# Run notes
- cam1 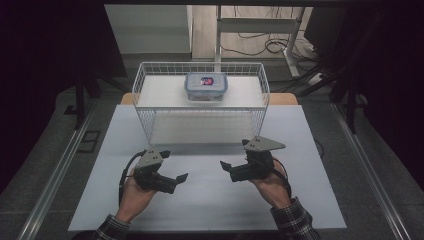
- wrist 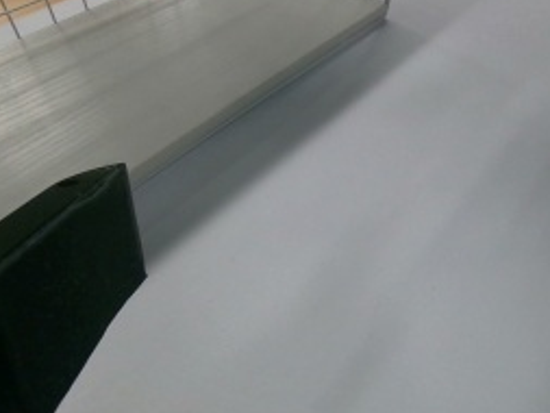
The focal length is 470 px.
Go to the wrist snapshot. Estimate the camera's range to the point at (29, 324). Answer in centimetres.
7 cm

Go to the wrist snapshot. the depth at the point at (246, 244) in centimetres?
24 cm

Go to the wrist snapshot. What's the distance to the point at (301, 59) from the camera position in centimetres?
31 cm

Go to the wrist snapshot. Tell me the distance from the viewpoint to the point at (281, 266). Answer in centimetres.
23 cm

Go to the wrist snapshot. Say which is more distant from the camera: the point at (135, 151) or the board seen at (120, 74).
The board seen at (120, 74)

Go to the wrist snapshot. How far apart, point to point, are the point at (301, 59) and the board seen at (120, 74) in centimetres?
11 cm

